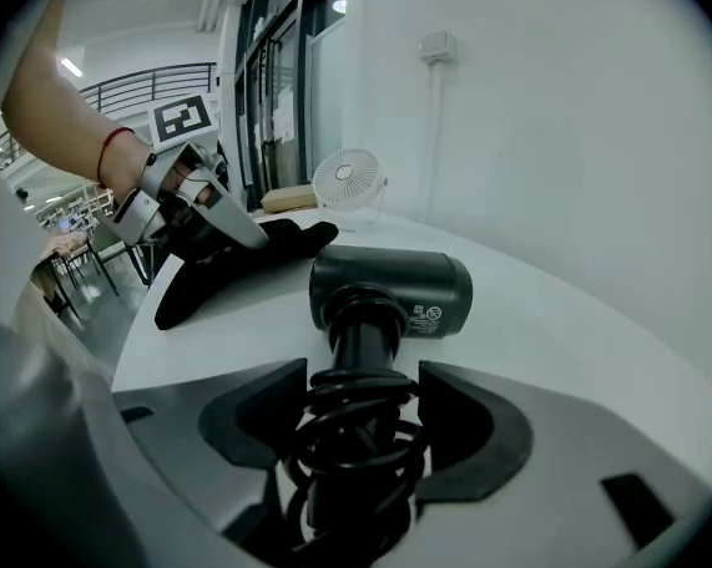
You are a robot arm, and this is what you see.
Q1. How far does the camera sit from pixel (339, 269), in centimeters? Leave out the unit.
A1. 13

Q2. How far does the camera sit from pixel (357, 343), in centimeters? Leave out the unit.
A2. 11

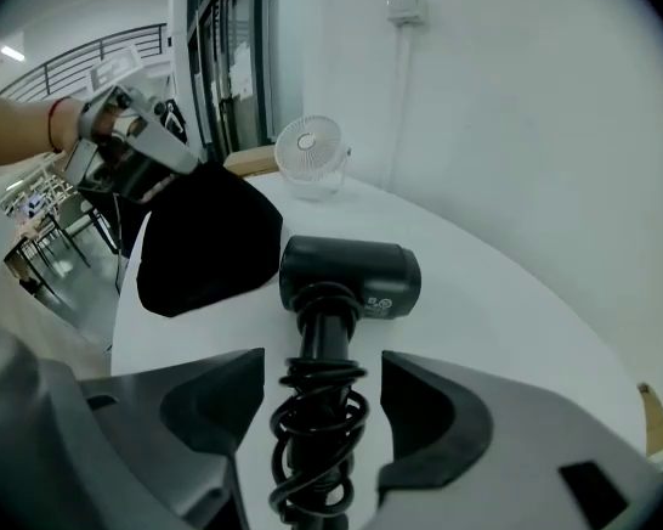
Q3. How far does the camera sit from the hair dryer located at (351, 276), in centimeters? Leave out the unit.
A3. 14

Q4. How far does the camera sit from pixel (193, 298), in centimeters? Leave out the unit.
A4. 17

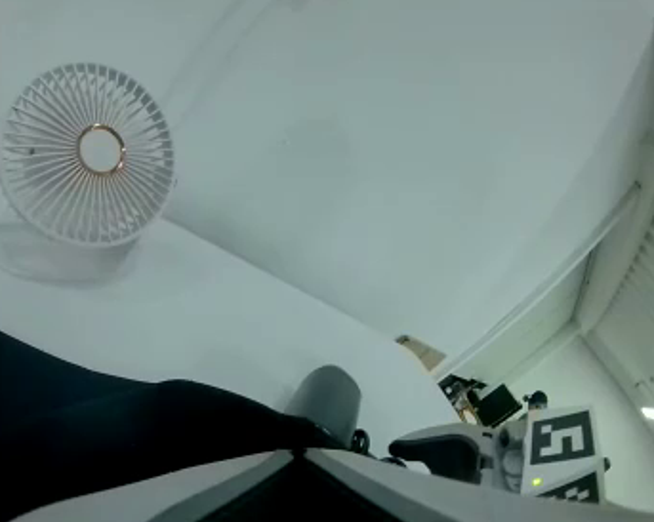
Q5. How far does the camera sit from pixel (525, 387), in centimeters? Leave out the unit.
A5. 307

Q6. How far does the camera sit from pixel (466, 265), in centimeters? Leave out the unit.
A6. 99

